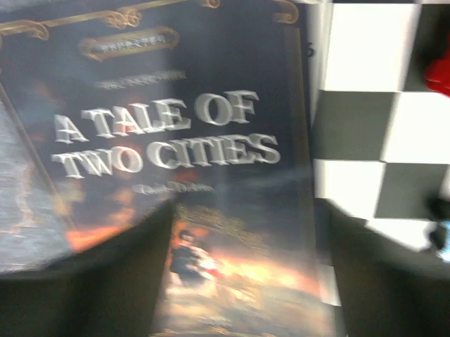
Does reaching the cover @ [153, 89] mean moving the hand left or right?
Left.
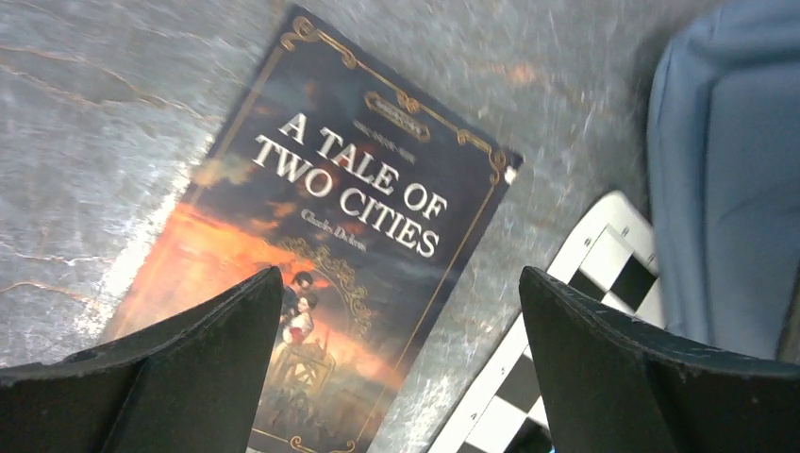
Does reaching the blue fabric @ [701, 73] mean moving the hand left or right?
Right.
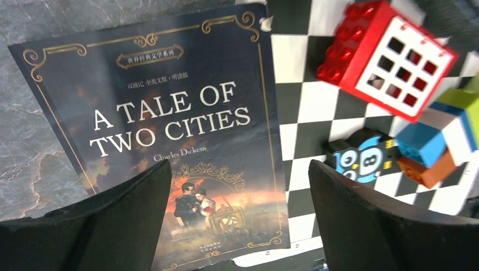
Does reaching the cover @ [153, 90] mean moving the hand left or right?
Left.
